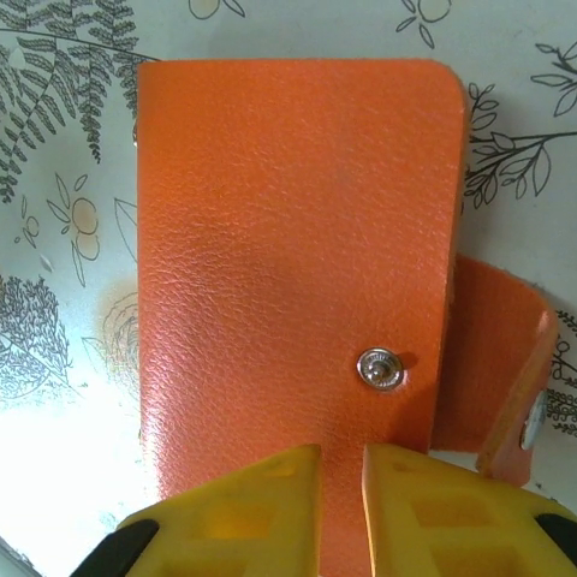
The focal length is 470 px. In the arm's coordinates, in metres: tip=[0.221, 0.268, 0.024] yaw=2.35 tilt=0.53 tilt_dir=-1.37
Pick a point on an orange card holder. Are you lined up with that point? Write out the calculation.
Orange card holder: at (301, 180)
Spot straight below the gripper: (346, 467)
Offset right in the picture ~ -0.006 m
Offset up in the picture ~ 0.055 m
Picture right, in the arm's axes = (cos(yaw), sin(yaw)) = (cos(2.35), sin(2.35)) = (-0.703, 0.711)
Picture up, in the arm's axes = (-sin(yaw), cos(yaw)) = (-0.711, -0.703)
Move = offset right * picture right + offset up * picture up = -0.006 * (-0.703, 0.711) + 0.055 * (-0.711, -0.703) = (-0.035, -0.043) m
Goal = tip + move = (0.221, 0.268) + (-0.035, -0.043) = (0.186, 0.225) m
Distance to move = sqrt((-0.035)**2 + (-0.043)**2) = 0.055 m
Lined up (within 0.02 m)? 0.055 >= 0.02, so no
